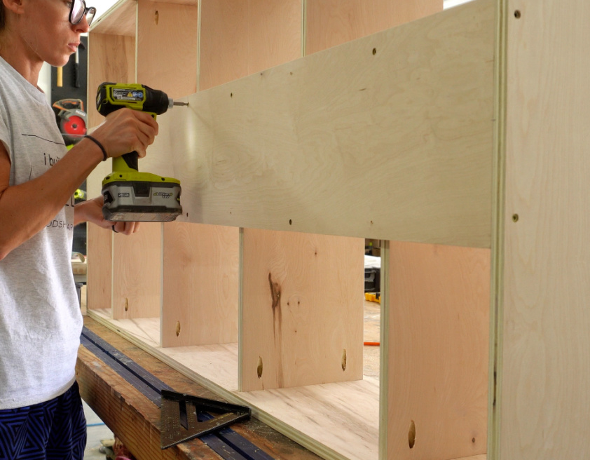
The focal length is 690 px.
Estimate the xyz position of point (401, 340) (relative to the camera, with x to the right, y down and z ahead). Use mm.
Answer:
(176, 181, 1132)

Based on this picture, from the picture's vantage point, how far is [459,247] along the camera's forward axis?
1.21m

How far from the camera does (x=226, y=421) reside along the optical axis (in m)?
1.42

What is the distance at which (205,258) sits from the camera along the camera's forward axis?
7.10 ft

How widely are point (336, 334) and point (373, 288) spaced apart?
4.27 feet

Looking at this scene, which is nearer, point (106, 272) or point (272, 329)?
point (272, 329)

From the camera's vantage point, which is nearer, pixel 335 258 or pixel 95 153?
pixel 95 153

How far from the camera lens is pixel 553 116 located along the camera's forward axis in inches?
33.8

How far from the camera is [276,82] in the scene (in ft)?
4.60

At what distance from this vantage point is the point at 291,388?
1639 millimetres

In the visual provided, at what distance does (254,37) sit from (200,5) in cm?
17

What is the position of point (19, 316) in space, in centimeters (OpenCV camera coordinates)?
(-46, 14, 118)

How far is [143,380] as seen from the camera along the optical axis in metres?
1.77

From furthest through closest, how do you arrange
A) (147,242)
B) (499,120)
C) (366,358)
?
1. (147,242)
2. (366,358)
3. (499,120)

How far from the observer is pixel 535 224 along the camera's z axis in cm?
85

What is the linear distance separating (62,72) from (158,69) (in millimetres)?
3388

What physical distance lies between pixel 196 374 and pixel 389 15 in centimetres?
99

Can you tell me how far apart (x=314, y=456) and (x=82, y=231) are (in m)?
4.41

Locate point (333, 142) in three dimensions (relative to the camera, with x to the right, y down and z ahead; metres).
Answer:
(0.07, -0.15, 1.21)

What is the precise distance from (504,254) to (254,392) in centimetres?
91

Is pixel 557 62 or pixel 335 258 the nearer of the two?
pixel 557 62

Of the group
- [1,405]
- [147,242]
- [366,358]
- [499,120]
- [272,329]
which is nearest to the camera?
[499,120]

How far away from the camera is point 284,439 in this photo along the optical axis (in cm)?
135
